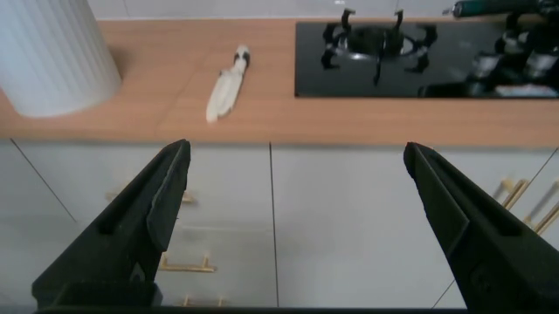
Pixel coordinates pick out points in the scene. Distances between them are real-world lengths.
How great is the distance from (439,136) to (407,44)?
0.282 metres

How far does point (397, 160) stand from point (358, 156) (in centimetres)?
6.6

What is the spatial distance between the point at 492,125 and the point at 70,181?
697 millimetres

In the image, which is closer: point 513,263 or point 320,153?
point 513,263

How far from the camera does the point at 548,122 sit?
1.332 feet

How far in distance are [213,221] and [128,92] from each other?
29.3 centimetres

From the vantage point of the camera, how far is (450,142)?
40.1cm

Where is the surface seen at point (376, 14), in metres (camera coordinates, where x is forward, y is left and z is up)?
(0.820, -0.283, 0.411)

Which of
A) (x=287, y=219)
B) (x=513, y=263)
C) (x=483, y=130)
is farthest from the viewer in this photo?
(x=287, y=219)

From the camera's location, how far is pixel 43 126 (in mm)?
426

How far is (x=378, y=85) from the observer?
48.4 centimetres

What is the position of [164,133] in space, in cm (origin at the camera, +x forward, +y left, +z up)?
(42.1, 16.9, 3.4)

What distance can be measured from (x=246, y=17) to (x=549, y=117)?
0.731m

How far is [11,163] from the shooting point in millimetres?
475

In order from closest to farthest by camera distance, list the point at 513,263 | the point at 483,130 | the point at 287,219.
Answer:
the point at 513,263 < the point at 483,130 < the point at 287,219

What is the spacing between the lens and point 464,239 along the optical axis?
9.1 centimetres

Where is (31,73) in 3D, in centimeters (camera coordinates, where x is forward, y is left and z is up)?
(38.8, 34.0, 11.4)

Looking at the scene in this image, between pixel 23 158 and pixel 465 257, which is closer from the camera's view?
pixel 465 257

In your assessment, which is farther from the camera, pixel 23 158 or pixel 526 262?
pixel 23 158

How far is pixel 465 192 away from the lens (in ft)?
0.322

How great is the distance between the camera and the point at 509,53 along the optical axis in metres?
0.531

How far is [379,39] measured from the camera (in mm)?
587

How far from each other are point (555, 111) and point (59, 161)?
2.559ft
